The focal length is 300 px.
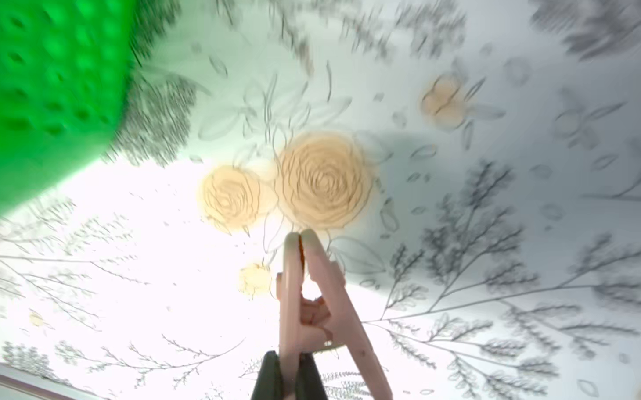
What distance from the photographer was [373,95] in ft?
0.368

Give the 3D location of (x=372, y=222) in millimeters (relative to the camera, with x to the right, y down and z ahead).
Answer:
(21, 8, 125)

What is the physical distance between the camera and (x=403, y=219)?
0.124 meters

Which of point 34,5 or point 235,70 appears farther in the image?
point 235,70

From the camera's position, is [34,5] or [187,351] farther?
[187,351]

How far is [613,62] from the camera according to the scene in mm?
105

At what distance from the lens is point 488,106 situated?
111 mm

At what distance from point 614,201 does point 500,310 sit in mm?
53

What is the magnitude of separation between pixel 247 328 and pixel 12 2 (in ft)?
0.456

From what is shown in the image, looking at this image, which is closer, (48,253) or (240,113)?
(240,113)

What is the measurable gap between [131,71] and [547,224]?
0.174 meters

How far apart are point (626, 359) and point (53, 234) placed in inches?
10.49

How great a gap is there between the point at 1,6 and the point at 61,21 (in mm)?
17

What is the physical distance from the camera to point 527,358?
13.7 cm

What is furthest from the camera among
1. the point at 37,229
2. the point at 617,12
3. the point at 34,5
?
the point at 37,229

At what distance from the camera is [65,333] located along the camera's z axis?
161 millimetres

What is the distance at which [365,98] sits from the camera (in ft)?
0.369

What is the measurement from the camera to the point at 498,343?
0.446ft

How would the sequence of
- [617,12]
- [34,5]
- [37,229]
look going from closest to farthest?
1. [34,5]
2. [617,12]
3. [37,229]

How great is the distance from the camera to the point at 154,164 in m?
0.126

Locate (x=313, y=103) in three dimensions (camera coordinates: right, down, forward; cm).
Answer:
(-0.3, -3.5, 11.4)

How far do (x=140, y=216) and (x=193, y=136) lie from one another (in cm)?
4.8

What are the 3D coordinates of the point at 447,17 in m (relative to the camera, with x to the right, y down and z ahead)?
(0.041, -0.057, 0.104)
